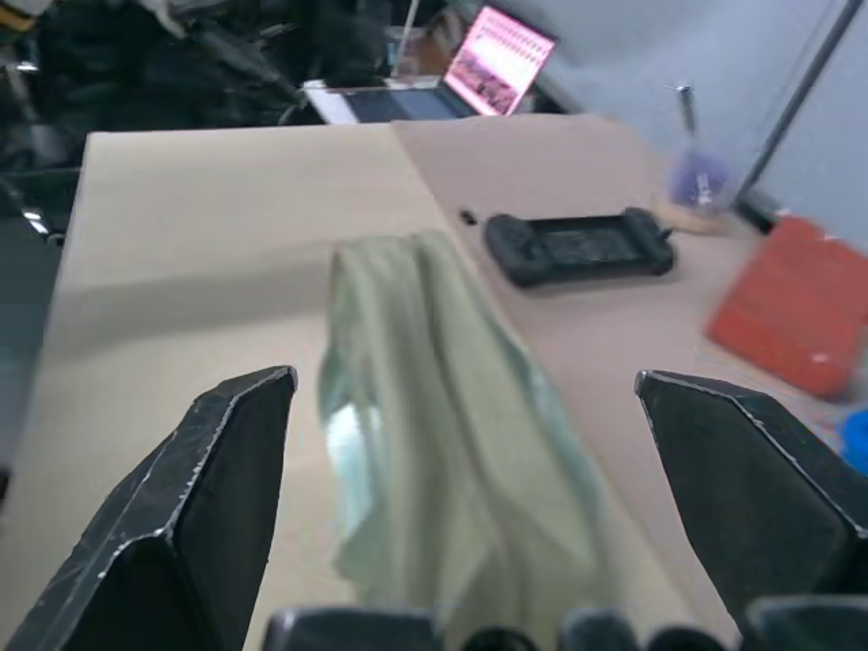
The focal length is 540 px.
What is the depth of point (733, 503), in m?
0.076
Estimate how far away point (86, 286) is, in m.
0.476
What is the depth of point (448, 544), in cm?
20.1
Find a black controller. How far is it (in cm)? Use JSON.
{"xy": [540, 251], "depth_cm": 53.5}
